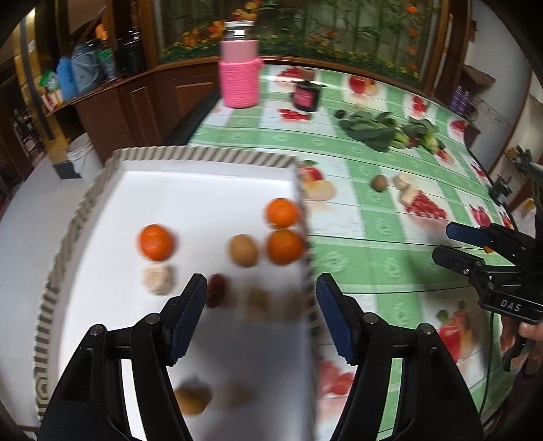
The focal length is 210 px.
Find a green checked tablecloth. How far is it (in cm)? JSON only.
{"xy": [373, 254], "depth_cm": 19.3}
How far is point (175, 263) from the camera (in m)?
0.17
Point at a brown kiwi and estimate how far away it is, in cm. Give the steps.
Location: (243, 250)
Endpoints: (239, 234), (247, 267)
Apparent size = √((247 − 239)² + (267 − 234)²) = 34 px
Actual size ≈ 2.8 cm
Depth = focal length × actual size ÷ apparent size = 210 × 2.8 ÷ 34 = 17.3 cm
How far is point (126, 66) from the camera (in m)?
0.77
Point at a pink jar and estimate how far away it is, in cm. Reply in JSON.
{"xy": [240, 68], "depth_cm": 30.3}
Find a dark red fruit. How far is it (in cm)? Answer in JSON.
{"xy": [217, 290], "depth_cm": 15.4}
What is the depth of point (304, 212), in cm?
17.8
